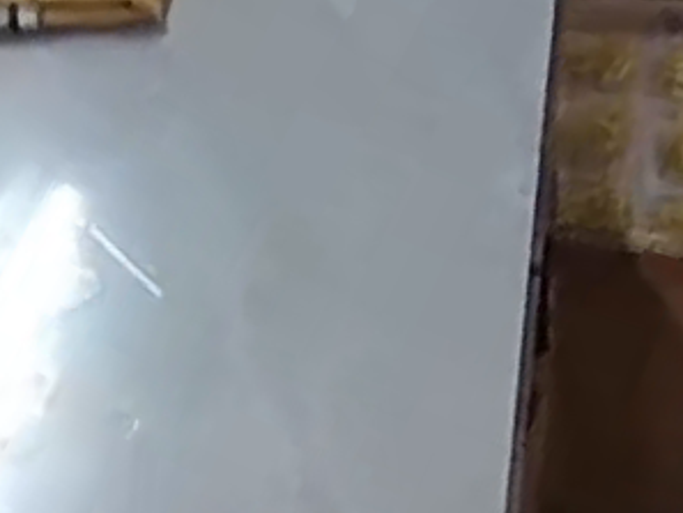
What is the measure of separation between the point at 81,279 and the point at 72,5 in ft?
0.516

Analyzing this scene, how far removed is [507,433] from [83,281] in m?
0.164

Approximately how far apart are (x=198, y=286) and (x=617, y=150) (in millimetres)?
394

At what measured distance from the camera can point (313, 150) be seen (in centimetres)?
55.1

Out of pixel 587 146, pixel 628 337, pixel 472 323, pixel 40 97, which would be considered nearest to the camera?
pixel 472 323

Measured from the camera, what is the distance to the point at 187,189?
0.540 meters

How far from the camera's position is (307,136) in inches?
21.91

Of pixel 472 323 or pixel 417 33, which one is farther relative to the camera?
pixel 417 33

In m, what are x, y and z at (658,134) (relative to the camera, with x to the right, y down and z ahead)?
(0.189, -0.073, 0.848)

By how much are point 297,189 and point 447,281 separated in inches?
2.71

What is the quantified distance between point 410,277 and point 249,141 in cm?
9.0

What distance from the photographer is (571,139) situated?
837 millimetres

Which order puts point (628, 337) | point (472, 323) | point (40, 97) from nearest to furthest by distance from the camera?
point (472, 323) < point (40, 97) < point (628, 337)

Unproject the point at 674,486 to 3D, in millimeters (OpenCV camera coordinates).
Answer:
(176, 122, 755)

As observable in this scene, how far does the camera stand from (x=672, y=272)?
0.630 m

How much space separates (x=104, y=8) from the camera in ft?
1.998

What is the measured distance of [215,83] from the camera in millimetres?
580

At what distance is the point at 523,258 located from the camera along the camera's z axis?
1.719 ft

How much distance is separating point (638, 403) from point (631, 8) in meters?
0.300

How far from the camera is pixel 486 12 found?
617 mm

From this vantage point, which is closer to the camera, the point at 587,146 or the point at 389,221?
the point at 389,221

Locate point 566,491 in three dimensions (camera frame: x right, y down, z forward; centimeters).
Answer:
(12.1, 12.6, 76.3)

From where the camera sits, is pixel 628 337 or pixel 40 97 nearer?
pixel 40 97
